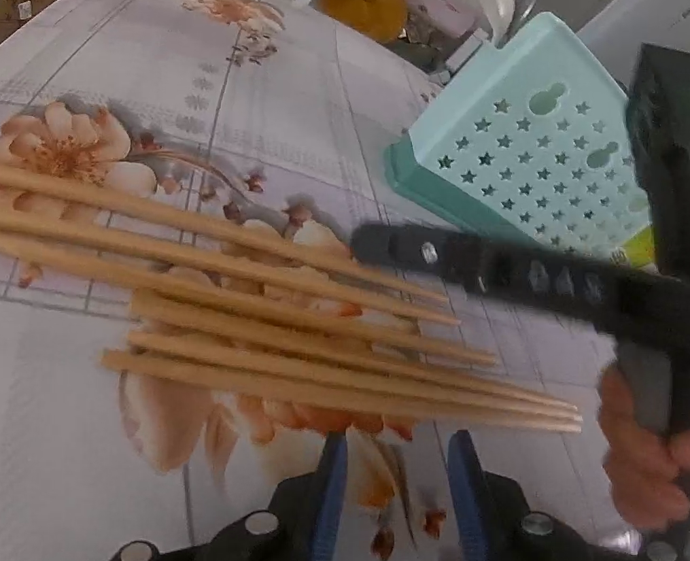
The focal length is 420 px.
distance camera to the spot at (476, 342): 200 millimeters
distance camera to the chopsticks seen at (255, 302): 140 millimeters
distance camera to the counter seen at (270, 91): 247 millimeters
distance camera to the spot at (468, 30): 1677 millimeters
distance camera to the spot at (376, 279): 184 millimeters
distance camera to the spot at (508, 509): 71 millimeters
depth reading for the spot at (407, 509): 120 millimeters
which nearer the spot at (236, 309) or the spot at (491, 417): The spot at (236, 309)
